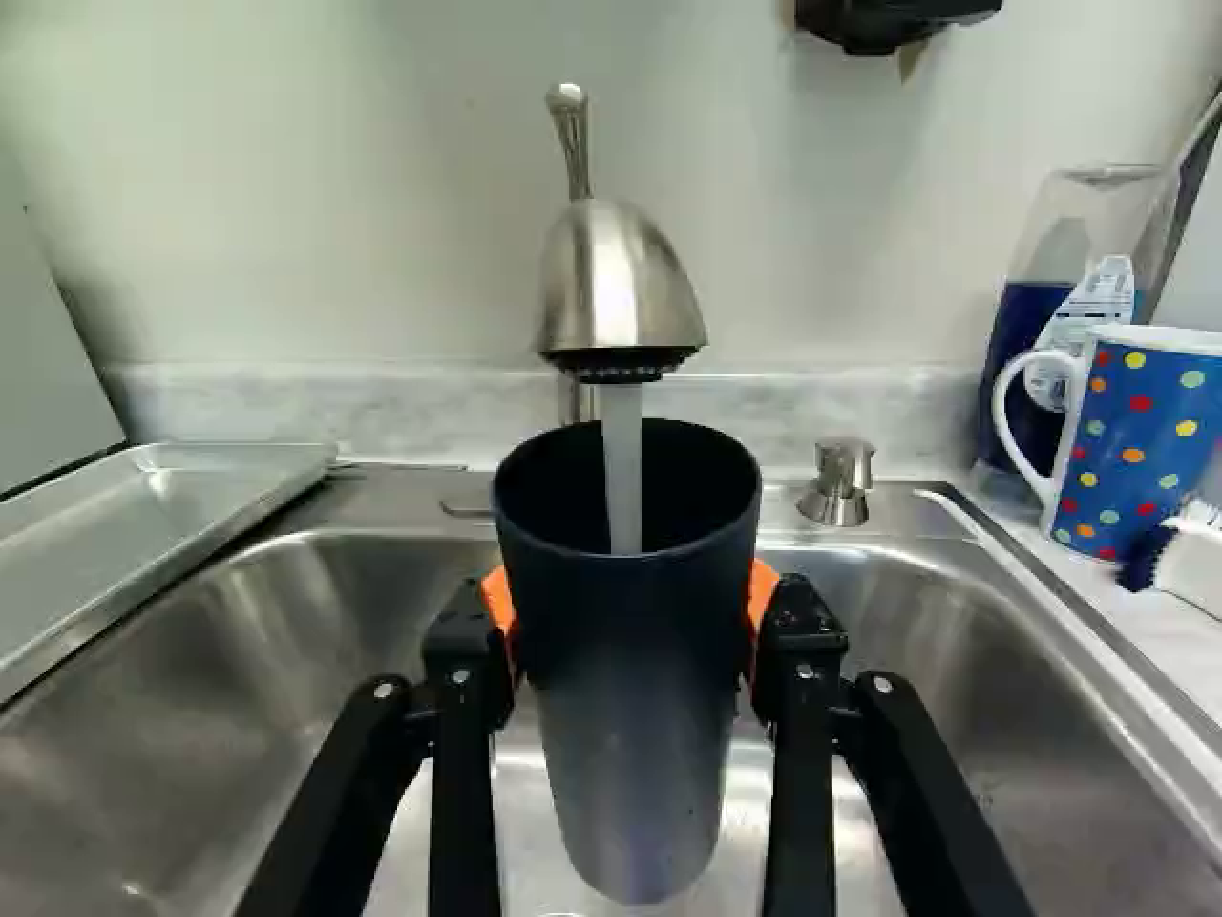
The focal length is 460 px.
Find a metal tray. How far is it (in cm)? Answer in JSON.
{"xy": [163, 518], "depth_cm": 38.5}
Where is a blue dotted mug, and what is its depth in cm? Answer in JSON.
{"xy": [1138, 447], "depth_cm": 27.4}
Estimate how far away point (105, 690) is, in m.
0.245
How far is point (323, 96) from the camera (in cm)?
36.5
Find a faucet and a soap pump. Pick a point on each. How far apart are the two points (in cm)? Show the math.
Faucet: at (623, 287), depth ≈ 12.2 cm
Soap pump: at (839, 484), depth ≈ 34.8 cm
Difference in the image plane ≈ 17.1 cm
Depth difference = 34.8 − 12.2 = 22.6 cm
Total distance = √(difference in the image plane² + depth difference²) = √(17.1² + 22.6²) = 28.3 cm
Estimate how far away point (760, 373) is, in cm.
41.3
